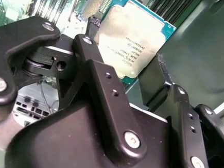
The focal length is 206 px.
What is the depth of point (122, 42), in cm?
12.8
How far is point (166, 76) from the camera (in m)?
0.122
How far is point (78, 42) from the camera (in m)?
0.099
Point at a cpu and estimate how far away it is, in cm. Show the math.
Pixel: (138, 39)
Edges: (102, 20), (153, 57)
Size in the image = √((153 - 102)² + (57 - 20)²) = 63 px
Actual size ≈ 4.0 cm
Distance = focal length × actual size / size in the image = 206 × 4.0 / 63 = 13.1 cm
